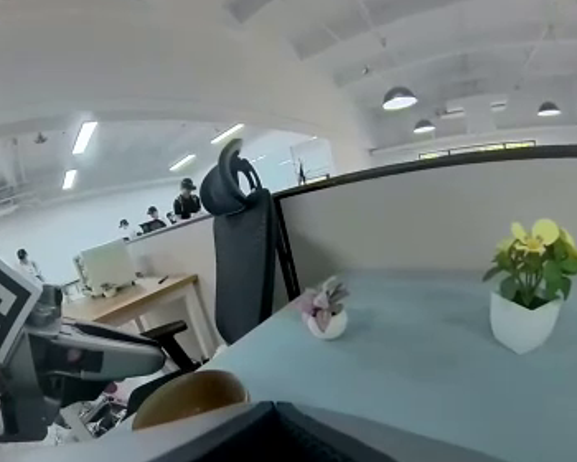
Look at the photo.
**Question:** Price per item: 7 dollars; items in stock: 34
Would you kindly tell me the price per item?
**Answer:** 7 dollars

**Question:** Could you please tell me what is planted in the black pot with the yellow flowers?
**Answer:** The pot with the yellow flowers is actually white, and it holds a plant with green leaves.

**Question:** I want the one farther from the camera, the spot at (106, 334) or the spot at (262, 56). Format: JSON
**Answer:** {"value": "spot at (262, 56)"}

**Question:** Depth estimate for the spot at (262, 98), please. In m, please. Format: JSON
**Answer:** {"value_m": 3.612}

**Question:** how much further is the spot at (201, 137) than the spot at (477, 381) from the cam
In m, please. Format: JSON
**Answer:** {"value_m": 4.913}

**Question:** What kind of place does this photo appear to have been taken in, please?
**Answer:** It appears to be a large indoor workspace with desks, partitions and a high white ceiling.

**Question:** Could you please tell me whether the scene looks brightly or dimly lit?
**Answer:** The scene is brightly lit, with several ceiling lights switched on.

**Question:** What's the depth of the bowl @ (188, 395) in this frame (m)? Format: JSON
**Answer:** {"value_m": 0.229}

